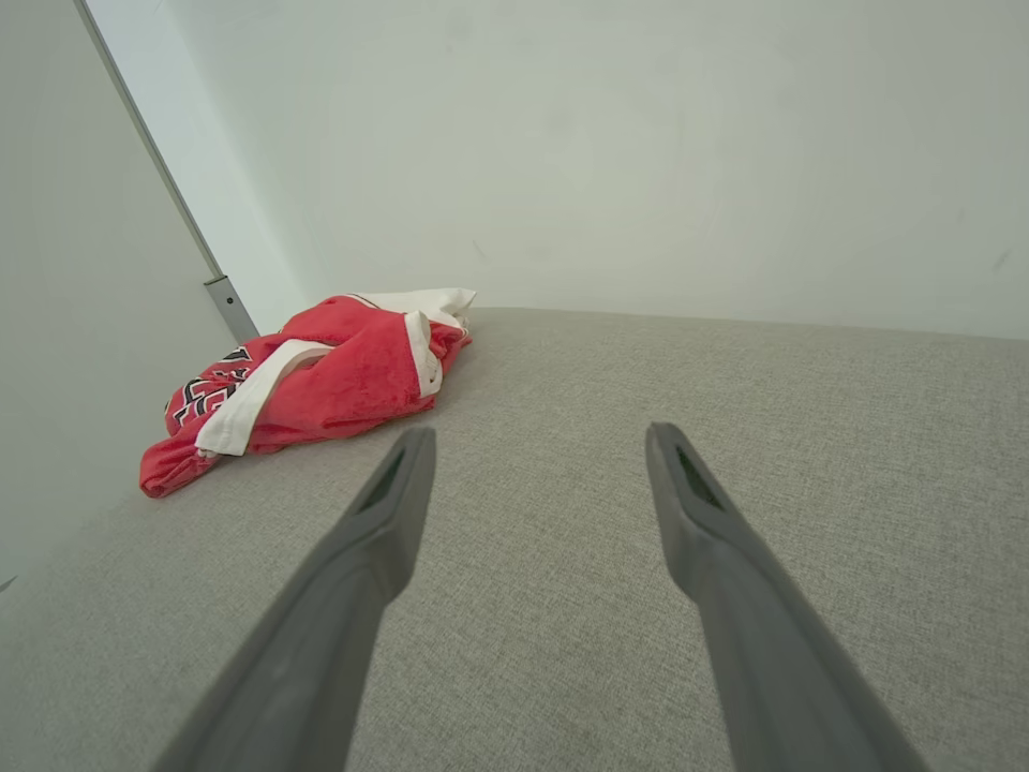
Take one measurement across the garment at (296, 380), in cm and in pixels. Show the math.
True size ~ 24.7 cm
Edge pixels: (166, 422), (465, 327)
Size in pixels = sqrt((465 - 166)**2 + (422 - 327)**2) = 314 px
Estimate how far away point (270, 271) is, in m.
1.104
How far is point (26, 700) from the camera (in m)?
0.261
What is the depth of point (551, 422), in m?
0.318
